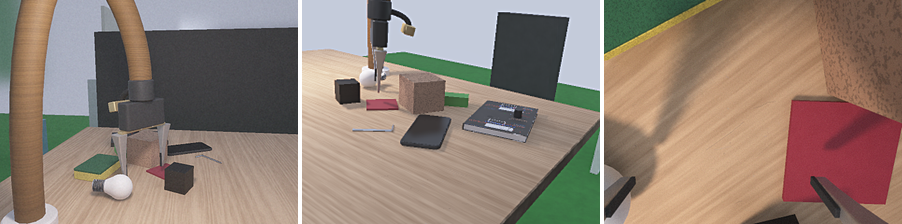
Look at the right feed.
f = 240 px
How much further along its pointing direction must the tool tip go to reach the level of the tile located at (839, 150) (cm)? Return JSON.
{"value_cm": 2.0}

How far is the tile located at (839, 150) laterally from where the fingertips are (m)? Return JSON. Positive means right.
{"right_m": 0.078}

